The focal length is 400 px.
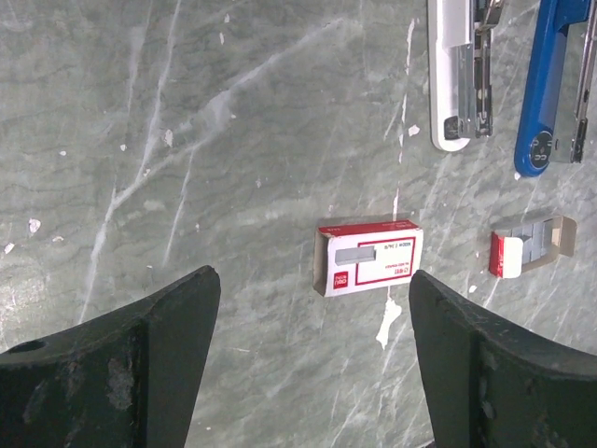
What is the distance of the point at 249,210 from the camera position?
217mm

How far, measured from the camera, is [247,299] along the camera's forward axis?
22.9 cm

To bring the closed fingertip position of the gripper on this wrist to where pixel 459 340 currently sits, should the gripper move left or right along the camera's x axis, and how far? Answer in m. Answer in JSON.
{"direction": "right", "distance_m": 0.032}

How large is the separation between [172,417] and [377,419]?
0.771 feet

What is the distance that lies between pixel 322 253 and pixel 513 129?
0.18 metres

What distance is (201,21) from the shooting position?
0.18 metres

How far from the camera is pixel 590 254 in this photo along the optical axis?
0.38 meters

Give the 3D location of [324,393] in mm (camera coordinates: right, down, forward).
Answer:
(18, 115, 271)

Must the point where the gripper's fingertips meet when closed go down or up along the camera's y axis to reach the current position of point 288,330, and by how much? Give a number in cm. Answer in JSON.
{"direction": "down", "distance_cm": 4.7}

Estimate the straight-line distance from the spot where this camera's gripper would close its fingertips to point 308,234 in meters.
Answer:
0.09

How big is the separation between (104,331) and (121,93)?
127mm

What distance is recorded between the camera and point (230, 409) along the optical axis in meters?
0.24

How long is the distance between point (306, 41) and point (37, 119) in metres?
0.13

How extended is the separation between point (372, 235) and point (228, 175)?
9.0 centimetres

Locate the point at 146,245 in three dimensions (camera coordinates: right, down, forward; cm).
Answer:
(-7.3, 1.1, 20.0)

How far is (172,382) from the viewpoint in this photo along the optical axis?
10.6 cm

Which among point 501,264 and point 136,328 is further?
point 501,264

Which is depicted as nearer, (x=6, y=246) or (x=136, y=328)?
(x=136, y=328)

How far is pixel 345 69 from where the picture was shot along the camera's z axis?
220mm

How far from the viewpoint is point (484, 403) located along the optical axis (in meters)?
0.08

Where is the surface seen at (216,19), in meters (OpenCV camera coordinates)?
(-0.037, -0.094, 0.187)

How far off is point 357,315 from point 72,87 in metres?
0.20

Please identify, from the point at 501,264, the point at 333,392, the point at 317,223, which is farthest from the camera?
the point at 501,264

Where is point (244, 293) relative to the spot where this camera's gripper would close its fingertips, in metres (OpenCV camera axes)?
(-0.035, 0.020, 0.079)

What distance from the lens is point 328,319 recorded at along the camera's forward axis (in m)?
0.26

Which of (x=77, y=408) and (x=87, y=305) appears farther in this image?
(x=87, y=305)

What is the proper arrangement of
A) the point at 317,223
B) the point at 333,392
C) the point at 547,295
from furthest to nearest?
the point at 547,295
the point at 333,392
the point at 317,223
